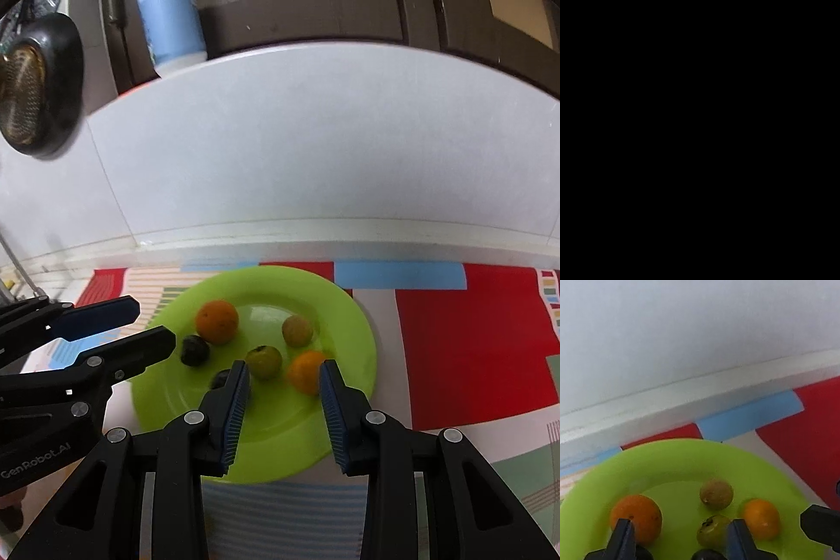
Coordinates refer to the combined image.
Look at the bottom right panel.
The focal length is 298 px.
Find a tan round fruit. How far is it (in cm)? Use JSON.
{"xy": [716, 493], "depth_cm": 24.7}
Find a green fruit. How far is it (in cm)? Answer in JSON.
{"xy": [712, 528], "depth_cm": 21.8}
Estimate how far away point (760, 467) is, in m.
0.277
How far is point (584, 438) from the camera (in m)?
0.278
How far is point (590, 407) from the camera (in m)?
0.279
